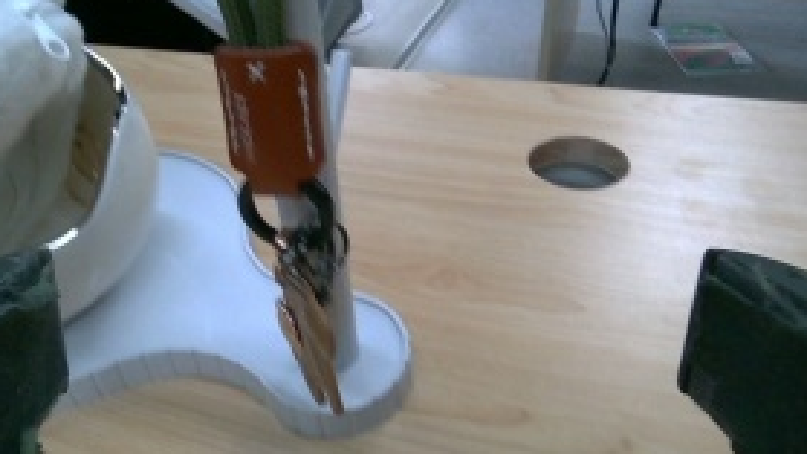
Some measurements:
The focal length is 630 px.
Along whichever side is longest, how long is the orange tag at <267, 76>? 3.1 cm
I need the width of the orange tag at <267, 76>. 2.0 cm
